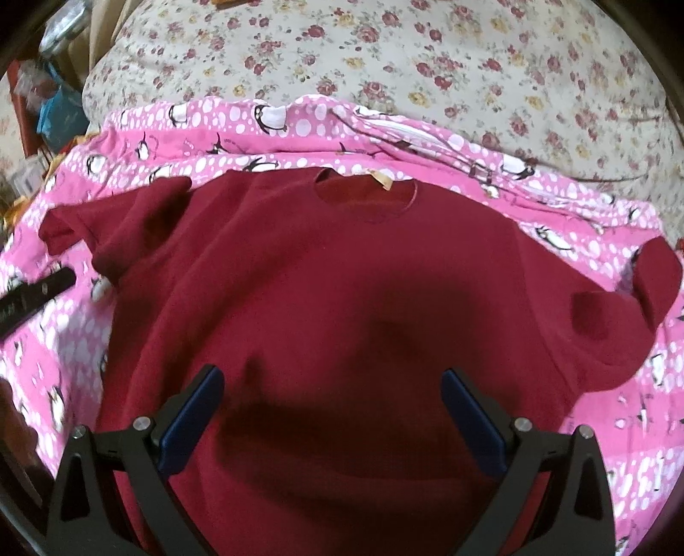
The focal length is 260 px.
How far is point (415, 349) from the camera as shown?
143mm

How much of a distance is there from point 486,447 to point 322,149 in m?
0.330

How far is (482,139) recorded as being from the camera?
0.237 metres

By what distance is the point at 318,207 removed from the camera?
0.212 m

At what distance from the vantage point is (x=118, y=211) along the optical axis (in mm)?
237

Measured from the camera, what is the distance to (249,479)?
103 mm

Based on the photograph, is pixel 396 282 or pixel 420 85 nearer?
pixel 396 282

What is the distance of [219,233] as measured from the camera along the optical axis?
0.618 ft

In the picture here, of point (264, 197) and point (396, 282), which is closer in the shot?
point (396, 282)

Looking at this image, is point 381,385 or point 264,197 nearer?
point 381,385

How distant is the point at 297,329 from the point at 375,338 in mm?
45

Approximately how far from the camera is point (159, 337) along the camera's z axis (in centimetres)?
13.4

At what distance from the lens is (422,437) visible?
113 millimetres

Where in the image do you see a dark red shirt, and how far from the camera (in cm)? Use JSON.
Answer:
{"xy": [342, 308], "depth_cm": 15.9}

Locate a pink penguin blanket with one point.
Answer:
[607,411]

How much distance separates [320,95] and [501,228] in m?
0.250

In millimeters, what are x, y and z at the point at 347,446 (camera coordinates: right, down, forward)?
(8, 75, 113)

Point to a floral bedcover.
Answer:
(385,56)

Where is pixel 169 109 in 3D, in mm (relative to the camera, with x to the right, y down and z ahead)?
(-271, -309, 297)

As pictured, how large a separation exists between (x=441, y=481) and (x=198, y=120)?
19.18 inches
